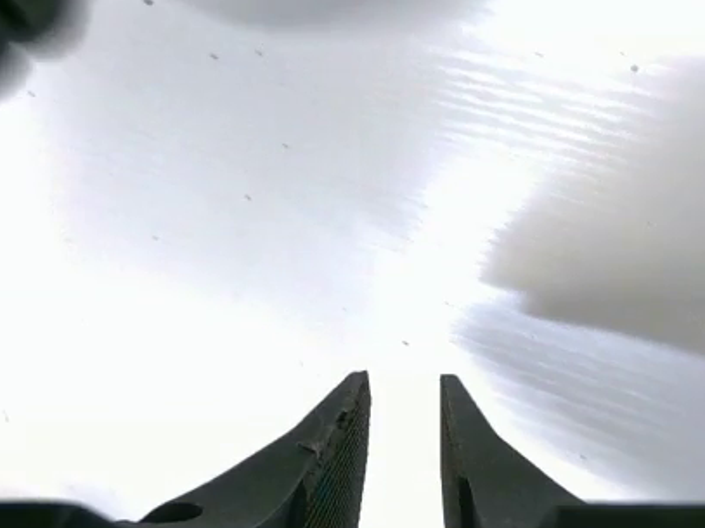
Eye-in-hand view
[INFO] point column 172, row 35 camera depth: 185 millimetres
[INFO] camera-to-point column 685, row 393 distance: 142 millimetres
[INFO] Distance (point column 25, row 168, point column 101, row 153): 46 millimetres
[INFO] closest between point column 25, row 168 and point column 529, row 196: point column 529, row 196
